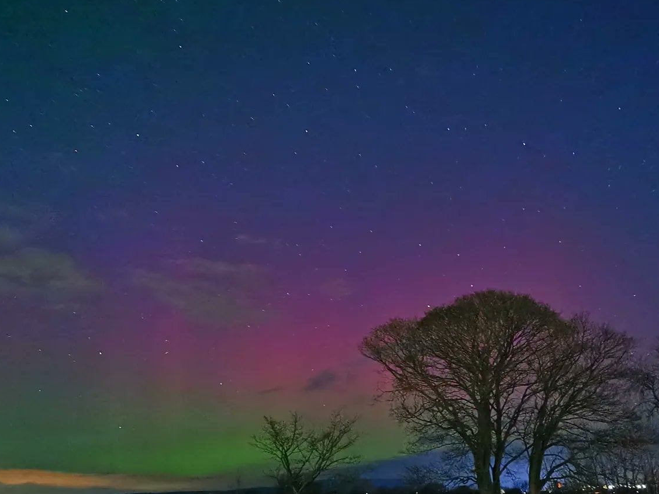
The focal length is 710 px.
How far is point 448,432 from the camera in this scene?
1123 inches

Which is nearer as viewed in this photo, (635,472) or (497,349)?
(635,472)

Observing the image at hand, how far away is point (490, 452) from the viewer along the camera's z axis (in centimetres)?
2829

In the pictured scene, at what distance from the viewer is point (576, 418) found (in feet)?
91.5

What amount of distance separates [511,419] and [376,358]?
6149 mm

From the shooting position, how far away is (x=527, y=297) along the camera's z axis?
2849 cm

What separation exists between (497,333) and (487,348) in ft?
2.36

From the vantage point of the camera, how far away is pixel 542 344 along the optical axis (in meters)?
28.4

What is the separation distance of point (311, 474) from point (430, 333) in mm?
8550

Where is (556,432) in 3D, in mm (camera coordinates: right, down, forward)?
(9035, 7398, 27893)

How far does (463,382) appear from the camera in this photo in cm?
2818

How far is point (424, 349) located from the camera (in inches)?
1157

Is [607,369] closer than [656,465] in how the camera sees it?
No

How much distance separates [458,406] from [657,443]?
26.1ft

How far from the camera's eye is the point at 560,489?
25798 millimetres

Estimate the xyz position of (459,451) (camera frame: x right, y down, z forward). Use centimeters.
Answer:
(520, 817, 2825)

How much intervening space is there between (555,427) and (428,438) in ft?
16.5

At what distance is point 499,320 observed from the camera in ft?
92.3

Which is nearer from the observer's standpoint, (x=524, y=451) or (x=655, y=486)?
(x=655, y=486)

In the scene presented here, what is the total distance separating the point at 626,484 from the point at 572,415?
26.9ft

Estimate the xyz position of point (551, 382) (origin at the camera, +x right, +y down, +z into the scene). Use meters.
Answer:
(8.80, 5.39, 27.79)
